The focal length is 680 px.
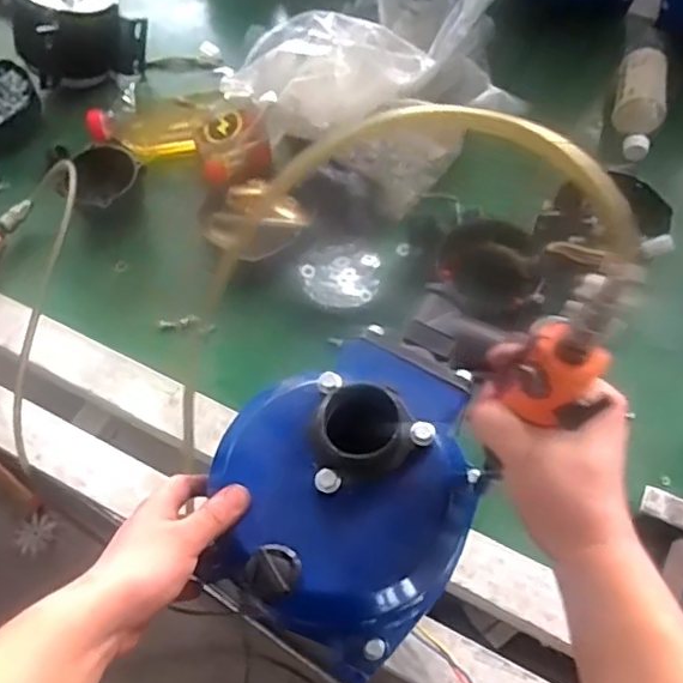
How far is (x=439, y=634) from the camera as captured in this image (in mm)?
667

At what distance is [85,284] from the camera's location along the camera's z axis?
0.903 m

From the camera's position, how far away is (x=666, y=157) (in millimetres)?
1153

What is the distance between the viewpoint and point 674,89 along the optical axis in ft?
3.570

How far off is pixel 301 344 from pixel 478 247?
0.799ft

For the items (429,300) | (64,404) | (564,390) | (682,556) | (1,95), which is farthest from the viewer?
(1,95)

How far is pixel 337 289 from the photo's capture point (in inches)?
34.01

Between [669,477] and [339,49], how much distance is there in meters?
0.650

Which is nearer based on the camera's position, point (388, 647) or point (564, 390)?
point (564, 390)

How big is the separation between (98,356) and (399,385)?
0.436 m

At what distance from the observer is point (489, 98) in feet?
3.046

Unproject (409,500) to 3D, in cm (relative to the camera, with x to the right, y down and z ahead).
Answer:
(4.8, 11.5, 48.1)

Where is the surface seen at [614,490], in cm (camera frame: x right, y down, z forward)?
(16.2, 9.0, 40.3)

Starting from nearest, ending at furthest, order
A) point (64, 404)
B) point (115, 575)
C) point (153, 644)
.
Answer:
point (115, 575)
point (64, 404)
point (153, 644)

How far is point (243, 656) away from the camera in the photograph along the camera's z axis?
1310mm

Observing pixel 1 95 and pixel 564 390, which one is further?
pixel 1 95

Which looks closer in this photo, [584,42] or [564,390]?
[564,390]

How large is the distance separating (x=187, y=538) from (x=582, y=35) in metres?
0.979

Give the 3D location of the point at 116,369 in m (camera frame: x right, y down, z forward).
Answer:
(-0.273, 0.036, 0.821)

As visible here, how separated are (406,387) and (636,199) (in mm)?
523

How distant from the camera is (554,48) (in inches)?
42.64

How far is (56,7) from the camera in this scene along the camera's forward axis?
96.1cm

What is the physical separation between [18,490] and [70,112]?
0.876 m
